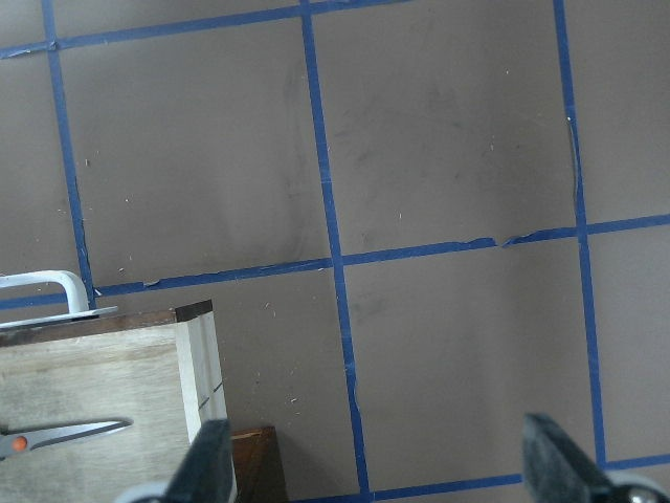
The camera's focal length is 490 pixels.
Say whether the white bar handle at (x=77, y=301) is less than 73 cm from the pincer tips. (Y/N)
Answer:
Y
